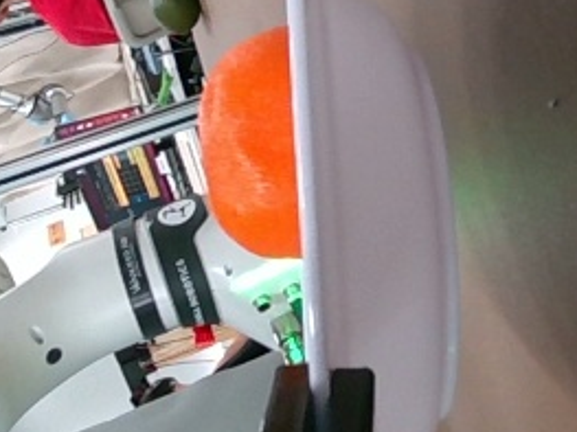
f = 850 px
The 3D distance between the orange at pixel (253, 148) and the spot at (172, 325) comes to 612 mm.
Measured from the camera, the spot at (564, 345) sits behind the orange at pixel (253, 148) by 112 mm.
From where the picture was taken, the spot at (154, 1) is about 1168 mm away.
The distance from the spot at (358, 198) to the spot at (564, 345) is 204 mm.
